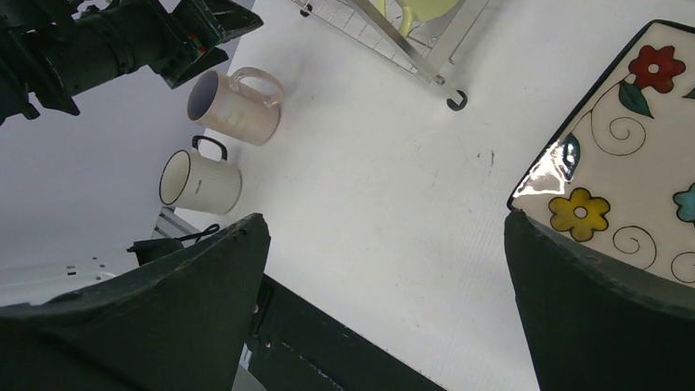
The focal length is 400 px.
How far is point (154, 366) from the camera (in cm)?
7.7
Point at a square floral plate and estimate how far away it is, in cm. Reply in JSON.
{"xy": [681, 159], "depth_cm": 31.7}
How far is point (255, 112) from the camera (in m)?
0.620
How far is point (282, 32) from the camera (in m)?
0.727
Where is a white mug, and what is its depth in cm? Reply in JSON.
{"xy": [200, 185], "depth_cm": 60.8}
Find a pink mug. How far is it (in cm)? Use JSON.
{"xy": [234, 110], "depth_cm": 59.4}
